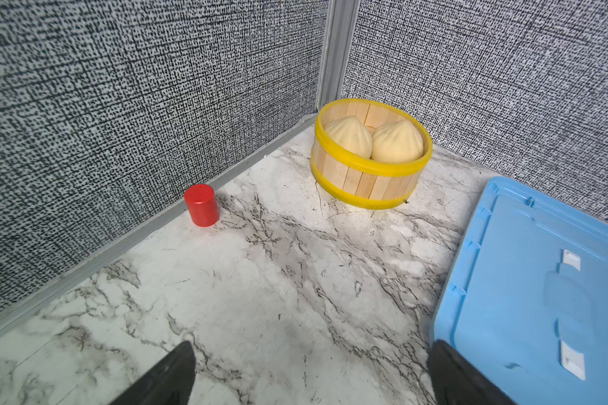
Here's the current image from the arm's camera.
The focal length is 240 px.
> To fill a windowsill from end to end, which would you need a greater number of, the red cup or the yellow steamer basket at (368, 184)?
the red cup
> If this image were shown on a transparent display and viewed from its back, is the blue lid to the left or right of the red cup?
left
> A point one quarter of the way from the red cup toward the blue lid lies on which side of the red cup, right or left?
right
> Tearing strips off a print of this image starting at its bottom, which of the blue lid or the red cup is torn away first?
the blue lid
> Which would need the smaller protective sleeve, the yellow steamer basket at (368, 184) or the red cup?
the red cup
